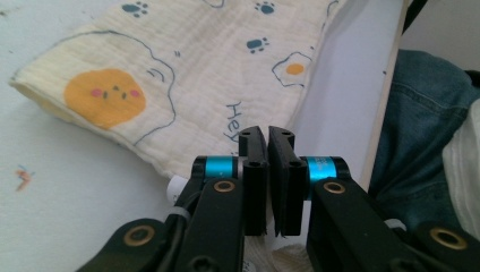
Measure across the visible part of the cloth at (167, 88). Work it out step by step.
Actual size ≈ 14.8 cm
Edges: (17, 88), (307, 88)
Size in the image = 307 - 17 = 290 px
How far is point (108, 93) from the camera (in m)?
0.12
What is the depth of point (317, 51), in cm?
17.8
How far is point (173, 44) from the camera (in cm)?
15.5
